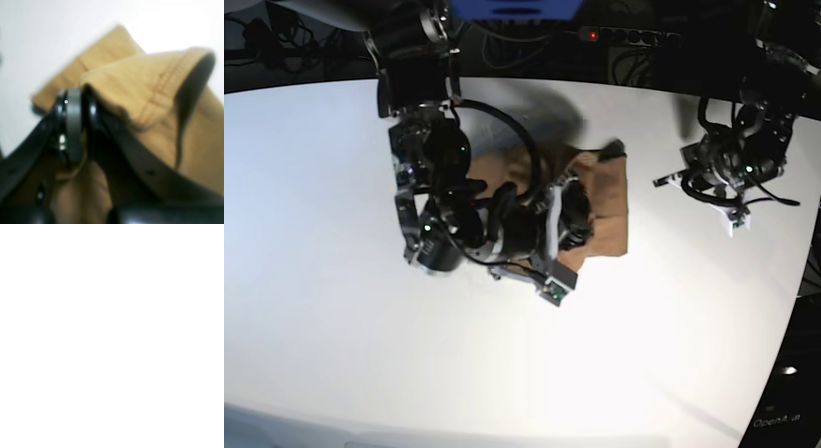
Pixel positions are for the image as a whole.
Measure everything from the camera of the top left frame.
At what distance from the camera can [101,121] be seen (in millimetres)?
89

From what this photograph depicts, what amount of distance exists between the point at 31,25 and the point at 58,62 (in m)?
0.080

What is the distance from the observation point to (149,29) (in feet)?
0.737

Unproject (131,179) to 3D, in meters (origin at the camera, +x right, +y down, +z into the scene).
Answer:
(0.006, 0.023, 0.061)

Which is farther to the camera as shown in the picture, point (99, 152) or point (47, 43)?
point (47, 43)

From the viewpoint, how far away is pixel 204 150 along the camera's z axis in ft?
0.634

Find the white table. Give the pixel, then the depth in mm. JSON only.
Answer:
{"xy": [54, 40], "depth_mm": 241}

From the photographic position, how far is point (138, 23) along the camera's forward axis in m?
0.227

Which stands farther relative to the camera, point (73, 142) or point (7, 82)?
point (7, 82)

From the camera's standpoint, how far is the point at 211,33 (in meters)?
0.216

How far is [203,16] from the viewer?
21.8 centimetres

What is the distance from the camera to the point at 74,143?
0.091 metres

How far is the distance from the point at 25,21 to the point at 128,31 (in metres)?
0.164

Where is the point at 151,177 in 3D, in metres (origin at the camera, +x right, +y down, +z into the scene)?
(0.012, 0.021, 0.057)

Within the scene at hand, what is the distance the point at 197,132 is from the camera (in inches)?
7.70

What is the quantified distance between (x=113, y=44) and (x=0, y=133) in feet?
0.707

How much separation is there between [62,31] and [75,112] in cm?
19.8

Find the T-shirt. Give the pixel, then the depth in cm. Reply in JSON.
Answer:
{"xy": [204, 136], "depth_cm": 19.5}
